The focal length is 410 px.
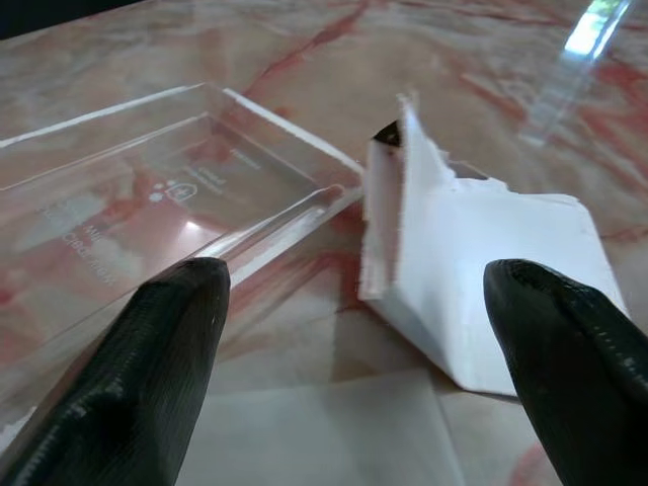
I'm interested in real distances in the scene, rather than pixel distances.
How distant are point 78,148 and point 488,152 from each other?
205mm

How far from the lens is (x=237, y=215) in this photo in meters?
0.164

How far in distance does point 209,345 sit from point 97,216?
0.311ft

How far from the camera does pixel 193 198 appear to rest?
16.7 centimetres

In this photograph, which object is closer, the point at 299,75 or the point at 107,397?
the point at 107,397

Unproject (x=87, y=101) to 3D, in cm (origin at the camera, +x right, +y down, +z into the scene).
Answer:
(-12.4, -7.1, 21.2)

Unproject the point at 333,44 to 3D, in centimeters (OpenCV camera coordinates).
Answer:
(0.4, -14.6, 31.0)

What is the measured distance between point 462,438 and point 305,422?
0.045m

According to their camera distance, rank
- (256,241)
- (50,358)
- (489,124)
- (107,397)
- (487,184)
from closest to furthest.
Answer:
1. (107,397)
2. (50,358)
3. (256,241)
4. (487,184)
5. (489,124)

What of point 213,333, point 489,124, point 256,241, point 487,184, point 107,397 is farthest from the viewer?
point 489,124

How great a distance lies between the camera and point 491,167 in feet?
0.720

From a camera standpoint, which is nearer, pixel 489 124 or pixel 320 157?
pixel 320 157

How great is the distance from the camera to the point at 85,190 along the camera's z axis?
0.161 m

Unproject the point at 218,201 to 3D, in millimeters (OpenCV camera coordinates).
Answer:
(-45, -15, 168)

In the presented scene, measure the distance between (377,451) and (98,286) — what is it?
3.86 inches

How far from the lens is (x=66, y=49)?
0.840 feet

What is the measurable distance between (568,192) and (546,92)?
0.412 ft

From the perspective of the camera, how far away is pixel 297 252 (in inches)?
6.14

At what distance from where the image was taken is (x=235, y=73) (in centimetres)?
25.5

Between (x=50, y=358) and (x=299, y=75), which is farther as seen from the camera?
(x=299, y=75)

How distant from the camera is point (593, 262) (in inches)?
6.29

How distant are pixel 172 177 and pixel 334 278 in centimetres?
8.3

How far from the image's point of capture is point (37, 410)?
0.054m
